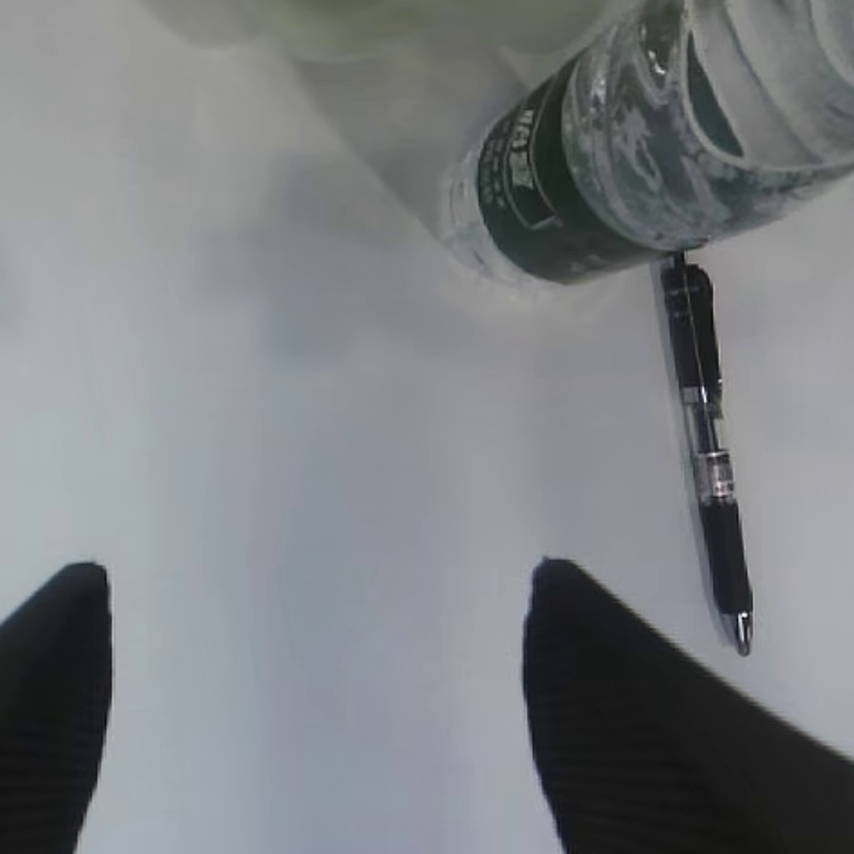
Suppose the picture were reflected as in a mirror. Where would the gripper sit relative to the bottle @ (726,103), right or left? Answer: right
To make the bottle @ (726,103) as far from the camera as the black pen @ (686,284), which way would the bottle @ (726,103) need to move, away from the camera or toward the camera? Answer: away from the camera
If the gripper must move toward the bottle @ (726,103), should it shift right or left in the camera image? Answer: right
